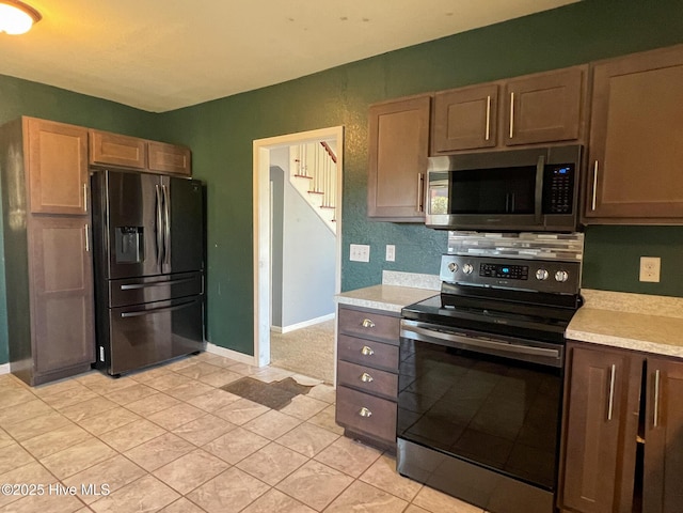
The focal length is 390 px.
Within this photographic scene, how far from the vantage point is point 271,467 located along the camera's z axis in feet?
7.07

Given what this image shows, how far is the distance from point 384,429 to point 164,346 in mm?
2362

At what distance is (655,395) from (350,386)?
1.47 metres

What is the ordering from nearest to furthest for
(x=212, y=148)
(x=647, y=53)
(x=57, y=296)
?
(x=647, y=53) < (x=57, y=296) < (x=212, y=148)

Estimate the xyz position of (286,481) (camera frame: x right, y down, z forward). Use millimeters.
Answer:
(-290, 1184, 2037)

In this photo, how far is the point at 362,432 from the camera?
7.65 ft

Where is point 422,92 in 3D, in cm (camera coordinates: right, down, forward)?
(54, -110, 259)

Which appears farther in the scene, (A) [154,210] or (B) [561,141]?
(A) [154,210]

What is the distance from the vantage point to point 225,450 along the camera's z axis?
2305 millimetres

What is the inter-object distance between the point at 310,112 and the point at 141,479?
2.73m

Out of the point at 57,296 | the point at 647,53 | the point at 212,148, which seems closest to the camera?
the point at 647,53

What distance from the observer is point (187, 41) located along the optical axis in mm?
2580

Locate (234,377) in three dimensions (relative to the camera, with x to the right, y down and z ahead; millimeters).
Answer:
(-940, 1062, 3389)

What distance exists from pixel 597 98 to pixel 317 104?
78.1 inches

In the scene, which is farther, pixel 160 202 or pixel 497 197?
pixel 160 202

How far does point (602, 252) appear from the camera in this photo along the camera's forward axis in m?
2.05

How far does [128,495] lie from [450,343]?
1.76m

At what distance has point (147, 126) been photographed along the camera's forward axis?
14.0 ft

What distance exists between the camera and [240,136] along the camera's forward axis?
11.9 ft

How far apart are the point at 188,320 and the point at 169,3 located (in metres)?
2.68

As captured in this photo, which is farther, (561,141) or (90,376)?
(90,376)

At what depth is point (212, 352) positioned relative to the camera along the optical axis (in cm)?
399

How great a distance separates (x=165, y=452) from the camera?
227 cm
